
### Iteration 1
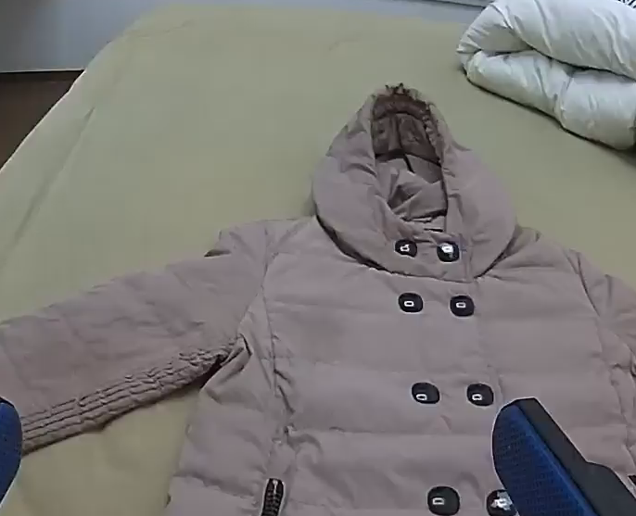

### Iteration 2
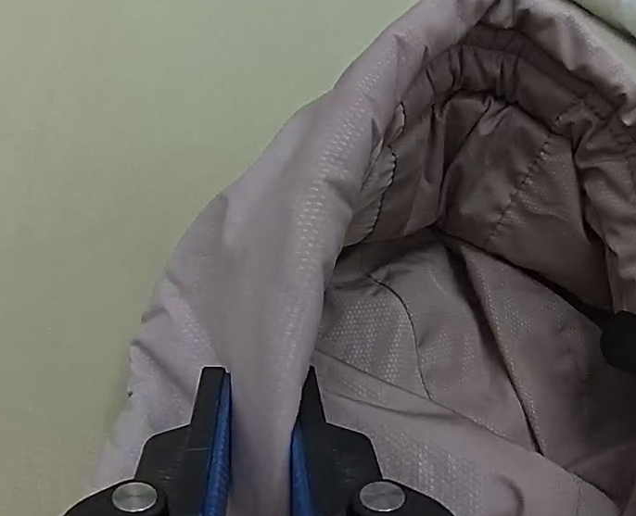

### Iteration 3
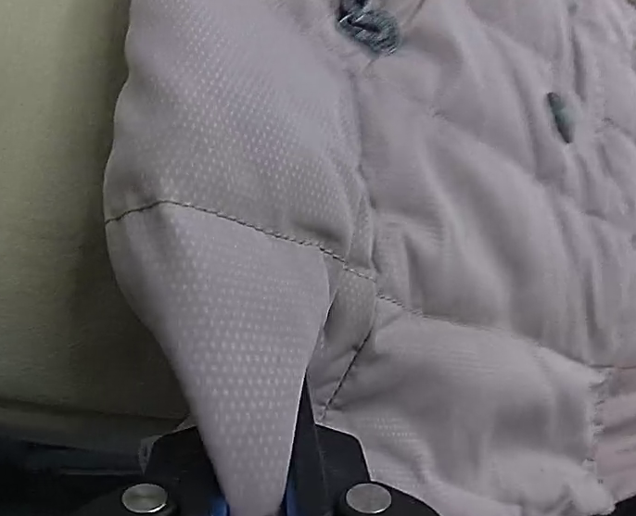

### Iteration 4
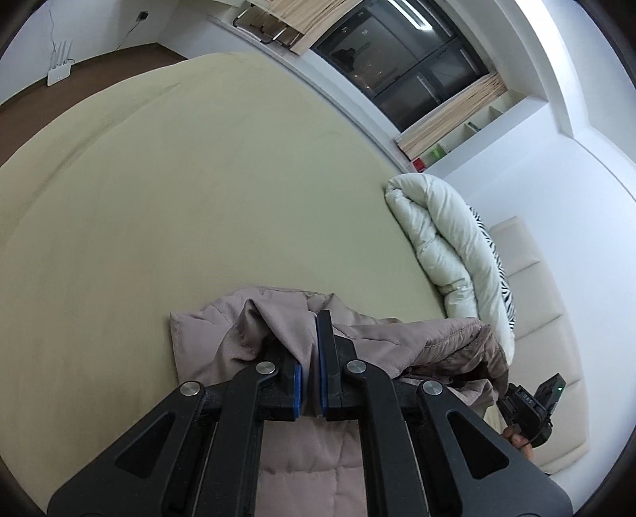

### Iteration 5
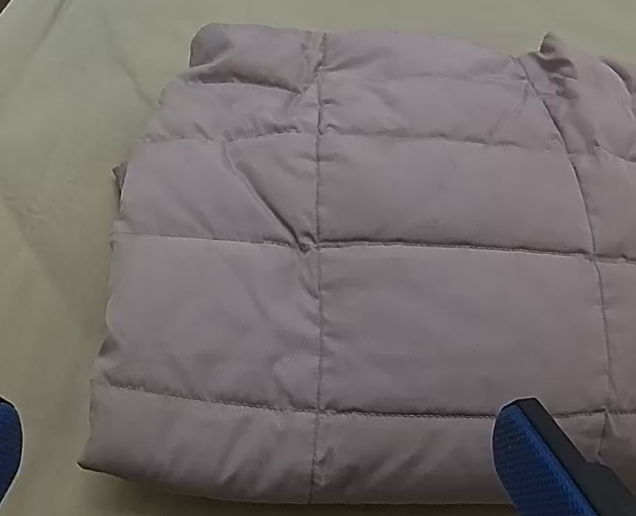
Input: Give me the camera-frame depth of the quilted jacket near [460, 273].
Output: Somewhere near 27.2cm.
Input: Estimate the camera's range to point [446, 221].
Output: Close to 28.5cm.
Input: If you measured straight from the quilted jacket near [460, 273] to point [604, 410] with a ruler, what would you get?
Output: 9.9cm or so.
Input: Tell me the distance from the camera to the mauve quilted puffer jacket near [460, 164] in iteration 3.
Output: Somewhere near 18.4cm.
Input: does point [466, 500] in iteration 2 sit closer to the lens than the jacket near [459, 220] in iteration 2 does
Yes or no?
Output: Yes
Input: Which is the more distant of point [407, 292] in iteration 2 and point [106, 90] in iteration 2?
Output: Point [106, 90] in iteration 2, it's more distant.
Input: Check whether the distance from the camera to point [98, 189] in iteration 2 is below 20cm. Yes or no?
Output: No
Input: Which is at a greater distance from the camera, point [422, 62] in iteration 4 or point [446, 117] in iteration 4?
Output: Point [446, 117] in iteration 4, I'd say.
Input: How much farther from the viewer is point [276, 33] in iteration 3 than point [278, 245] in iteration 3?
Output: Around 2.7cm deeper.
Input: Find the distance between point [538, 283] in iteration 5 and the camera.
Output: Point [538, 283] in iteration 5 sits about 27.0cm away.
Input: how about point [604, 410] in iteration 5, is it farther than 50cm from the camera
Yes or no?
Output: No
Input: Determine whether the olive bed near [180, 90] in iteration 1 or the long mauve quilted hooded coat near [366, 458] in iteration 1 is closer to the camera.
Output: Should be the long mauve quilted hooded coat.
